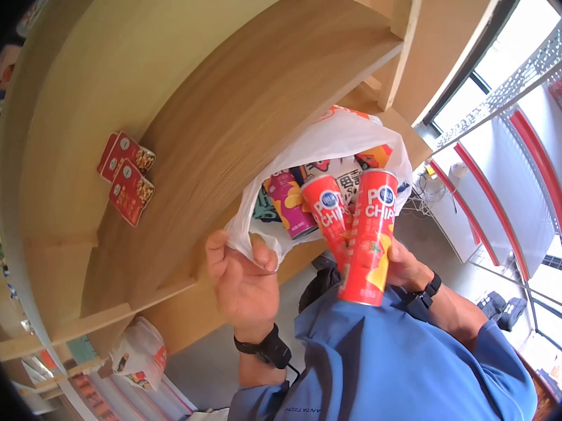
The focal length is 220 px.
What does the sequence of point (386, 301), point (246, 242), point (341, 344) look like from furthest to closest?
point (386, 301) > point (341, 344) > point (246, 242)

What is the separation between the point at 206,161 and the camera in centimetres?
36.9

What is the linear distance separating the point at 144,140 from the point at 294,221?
0.41 meters

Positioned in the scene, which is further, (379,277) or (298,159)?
(298,159)

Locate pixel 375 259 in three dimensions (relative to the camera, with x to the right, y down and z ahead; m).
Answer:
(0.128, 0.067, 0.269)

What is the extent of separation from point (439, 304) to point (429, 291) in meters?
0.03

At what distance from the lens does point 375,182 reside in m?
0.31

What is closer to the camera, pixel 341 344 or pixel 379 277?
pixel 379 277

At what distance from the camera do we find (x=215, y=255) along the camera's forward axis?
261 mm

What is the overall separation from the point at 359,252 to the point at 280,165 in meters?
0.18

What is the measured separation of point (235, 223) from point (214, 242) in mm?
36

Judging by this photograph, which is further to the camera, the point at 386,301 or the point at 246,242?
the point at 386,301

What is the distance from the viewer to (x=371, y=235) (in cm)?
28.4

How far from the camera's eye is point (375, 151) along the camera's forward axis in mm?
423

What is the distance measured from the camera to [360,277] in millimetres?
265

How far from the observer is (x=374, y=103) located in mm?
569

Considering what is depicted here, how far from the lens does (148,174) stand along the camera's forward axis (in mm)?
425

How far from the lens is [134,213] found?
0.43 metres

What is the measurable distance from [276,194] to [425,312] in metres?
0.37

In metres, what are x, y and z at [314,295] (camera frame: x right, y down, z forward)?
(0.090, 0.235, 0.557)

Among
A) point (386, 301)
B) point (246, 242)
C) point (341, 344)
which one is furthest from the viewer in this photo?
point (386, 301)

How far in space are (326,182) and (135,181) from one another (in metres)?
0.41

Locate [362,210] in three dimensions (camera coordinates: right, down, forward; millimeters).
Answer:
(121, 1, 305)
